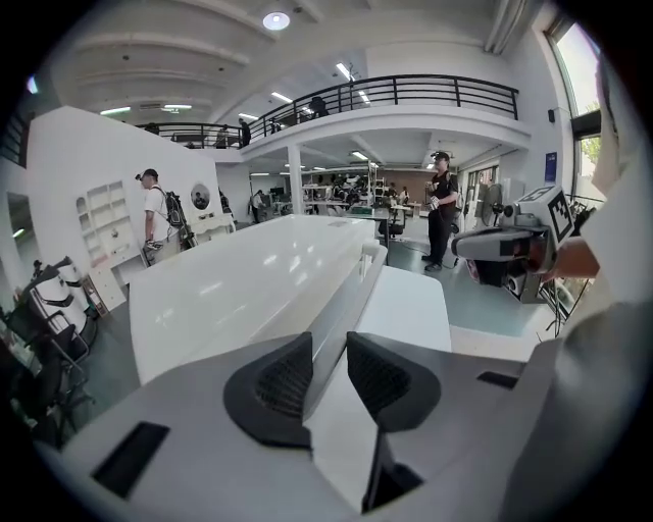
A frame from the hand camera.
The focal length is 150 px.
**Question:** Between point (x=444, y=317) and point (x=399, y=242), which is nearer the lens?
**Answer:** point (x=444, y=317)

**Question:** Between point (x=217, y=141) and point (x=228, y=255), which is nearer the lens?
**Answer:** point (x=228, y=255)

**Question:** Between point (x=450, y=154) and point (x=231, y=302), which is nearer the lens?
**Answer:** point (x=231, y=302)

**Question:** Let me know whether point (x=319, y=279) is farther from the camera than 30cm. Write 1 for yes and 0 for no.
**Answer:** 0

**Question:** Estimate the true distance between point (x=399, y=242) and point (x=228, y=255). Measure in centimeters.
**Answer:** 381.2cm

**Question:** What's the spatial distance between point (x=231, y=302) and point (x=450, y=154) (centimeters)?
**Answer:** 559.8cm

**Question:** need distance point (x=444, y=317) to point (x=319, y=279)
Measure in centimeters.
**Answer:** 47.9cm

